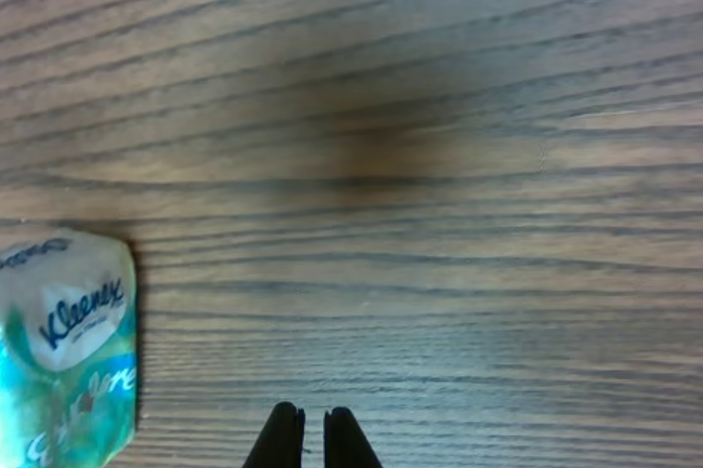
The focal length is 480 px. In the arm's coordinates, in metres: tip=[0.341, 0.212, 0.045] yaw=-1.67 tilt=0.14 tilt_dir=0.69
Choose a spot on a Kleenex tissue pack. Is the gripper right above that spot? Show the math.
Kleenex tissue pack: pixel (21, 322)
Spot straight below the gripper: (346, 314)
Gap right in the image ≈ -0.068 m
Gap up in the image ≈ 0.016 m
Image right, in the arm's axes = (cos(yaw), sin(yaw)) = (cos(-1.67), sin(-1.67)) = (-0.099, -0.995)
Image up, in the arm's axes = (-sin(yaw), cos(yaw)) = (0.995, -0.099)
Move = gap right * image right + gap up * image up = -0.068 * (-0.099, -0.995) + 0.016 * (0.995, -0.099) = (0.023, 0.066) m
Goal = tip + move = (0.341, 0.212) + (0.023, 0.066) = (0.364, 0.278) m
Distance to move = sqrt(0.023^2 + 0.066^2) = 0.070 m
Lined up (within 0.02 m)? 0.070 >= 0.02, so no
